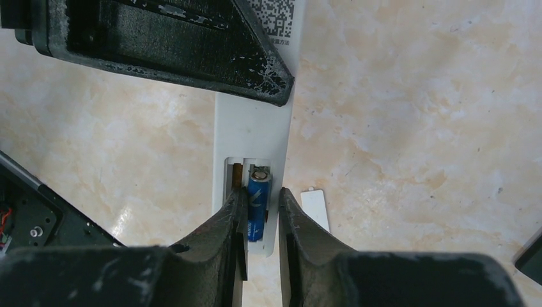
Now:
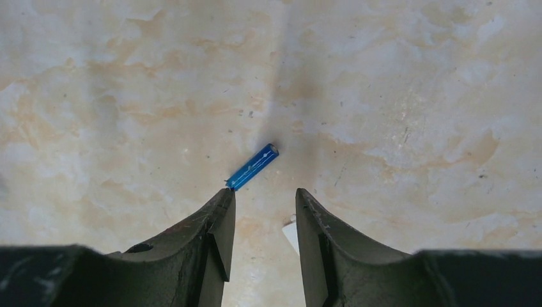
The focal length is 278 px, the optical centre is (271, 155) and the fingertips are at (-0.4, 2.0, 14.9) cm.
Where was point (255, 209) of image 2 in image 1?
[287, 174]
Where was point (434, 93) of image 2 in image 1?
[420, 138]
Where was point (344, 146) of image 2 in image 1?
[361, 151]
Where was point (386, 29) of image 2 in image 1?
[406, 94]
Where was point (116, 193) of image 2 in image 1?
[191, 131]
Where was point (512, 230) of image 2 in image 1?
[439, 237]
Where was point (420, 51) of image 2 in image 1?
[420, 113]
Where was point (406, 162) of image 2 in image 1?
[392, 174]
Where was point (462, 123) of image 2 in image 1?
[430, 160]
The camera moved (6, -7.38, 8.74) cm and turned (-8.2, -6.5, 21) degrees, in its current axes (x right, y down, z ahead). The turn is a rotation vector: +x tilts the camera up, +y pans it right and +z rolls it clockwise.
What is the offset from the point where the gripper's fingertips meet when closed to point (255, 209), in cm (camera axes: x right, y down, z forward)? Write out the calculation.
In image 1: (287, 174)
Lens distortion: small
Corrected for the turn = (287, 174) rotated by (8.2, 6.5, -21) degrees = (317, 122)
Disparity in y = 122 - 209 = -87 px
Pixels from centre = 122 - 155 = -33 px
Depth = (focal length * move down - pixels from centre * move ahead) / disparity = (278 * (-7.38) - (-33) * 8.74) / (-87) = (-2051.64 - (-288.42)) / (-87) = -1763.22 / (-87) = 20.3 cm
Right of the camera = (x - centre x) * depth / focal length = (255 - 271) * 20.3 / 278 = -1.2 cm
Down from the camera = (y - centre y) * depth / focal length = (209 - 155) * 20.3 / 278 = 3.9 cm
Offset = (right, down, depth) - fingertips = (-1.2, 3.9, 20.3) - (-0.4, 2.0, 14.9) = (-0.8, 1.9, 5.4) cm
Is that point where the fingertips would close? no
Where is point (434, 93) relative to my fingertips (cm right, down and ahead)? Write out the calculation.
In image 1: (420, 138)
Lens distortion: small
Corrected for the turn = (420, 138) rotated by (8.2, 6.5, -21) degrees = (443, 31)
Disparity in y = 31 - 93 = -62 px
Pixels from centre = 31 - 155 = -124 px
Depth = (focal length * move down - pixels from centre * move ahead) / disparity = (278 * (-7.38) - (-124) * 8.74) / (-62) = (-2051.64 - (-1083.76)) / (-62) = -967.88 / (-62) = 15.6 cm
Right of the camera ≈ 9.3 cm
Down from the camera ≈ -3.5 cm
Offset = (right, down, depth) - fingertips = (9.3, -3.5, 15.6) - (-0.4, 2.0, 14.9) = (9.7, -5.5, 0.7) cm
Is that point where the fingertips would close? no
